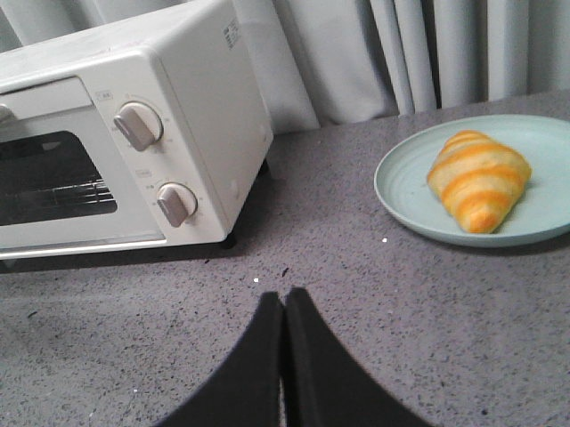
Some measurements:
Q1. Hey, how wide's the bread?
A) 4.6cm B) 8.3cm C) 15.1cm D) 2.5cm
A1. B

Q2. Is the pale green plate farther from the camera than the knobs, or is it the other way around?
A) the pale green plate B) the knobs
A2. A

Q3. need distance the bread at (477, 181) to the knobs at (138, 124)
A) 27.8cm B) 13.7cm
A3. A

